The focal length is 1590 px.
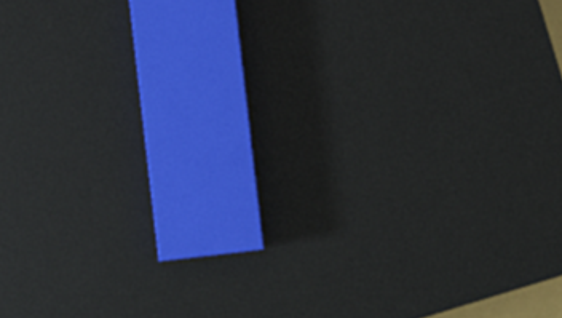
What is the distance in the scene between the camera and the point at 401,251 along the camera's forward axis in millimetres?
824

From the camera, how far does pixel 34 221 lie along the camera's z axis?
2.675 ft

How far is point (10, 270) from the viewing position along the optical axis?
81.4cm

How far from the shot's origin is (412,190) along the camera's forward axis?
825mm

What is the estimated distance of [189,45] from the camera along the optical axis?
78.6cm

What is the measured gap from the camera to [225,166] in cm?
78.6

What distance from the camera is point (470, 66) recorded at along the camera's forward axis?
828 millimetres

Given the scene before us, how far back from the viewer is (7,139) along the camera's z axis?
2.677ft
